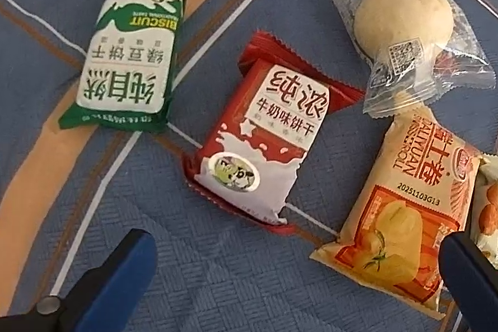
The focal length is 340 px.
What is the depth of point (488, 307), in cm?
7.0
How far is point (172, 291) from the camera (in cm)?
13.4
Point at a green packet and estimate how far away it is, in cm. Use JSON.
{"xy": [129, 64], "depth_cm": 13.7}
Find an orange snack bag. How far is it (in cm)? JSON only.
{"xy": [415, 196], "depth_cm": 15.0}
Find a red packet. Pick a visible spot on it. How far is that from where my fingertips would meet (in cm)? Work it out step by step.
Where the fingertips would meet: pixel (294, 220), depth: about 13.1 cm
Red packet: pixel (247, 163), depth: about 13.8 cm
Forward = object depth - fingertip depth = 13.8 - 13.1 = 0.7 cm
Right of the fingertips: about -1.9 cm
Down from the fingertips: about -2.2 cm
Distance = sqrt(forward^2 + right^2 + down^2) = sqrt(0.7^2 + (-1.9)^2 + (-2.2)^2) = 3.0 cm
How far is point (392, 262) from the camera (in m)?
0.134
